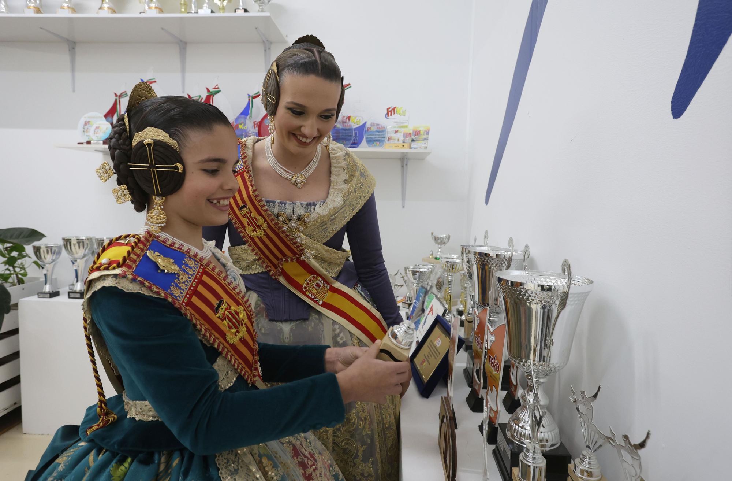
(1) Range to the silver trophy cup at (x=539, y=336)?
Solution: 1.06 metres
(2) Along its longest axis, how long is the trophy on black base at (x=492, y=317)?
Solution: 0.48 metres
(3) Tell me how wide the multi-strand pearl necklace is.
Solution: 0.13 metres
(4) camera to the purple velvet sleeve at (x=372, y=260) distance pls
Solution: 1.62 metres
